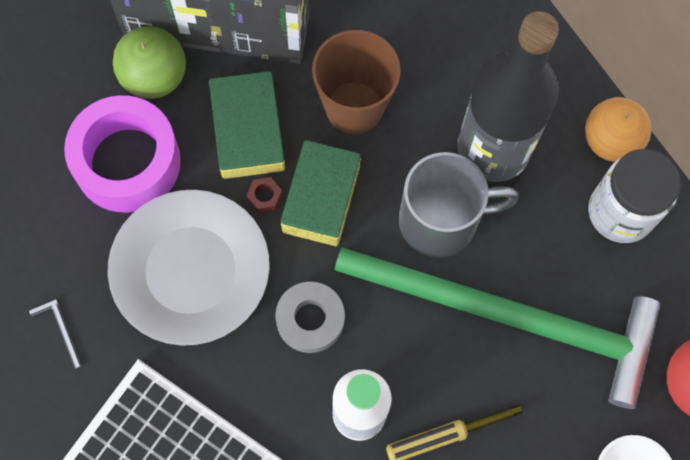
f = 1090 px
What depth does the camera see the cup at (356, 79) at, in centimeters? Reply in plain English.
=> 118.8 cm or so.
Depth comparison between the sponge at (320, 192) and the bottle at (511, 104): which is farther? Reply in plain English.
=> The sponge is the farther one.
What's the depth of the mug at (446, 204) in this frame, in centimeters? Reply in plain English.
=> About 115.3 cm from the camera.
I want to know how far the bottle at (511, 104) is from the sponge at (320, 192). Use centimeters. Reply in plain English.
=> Just about 24.3 cm.
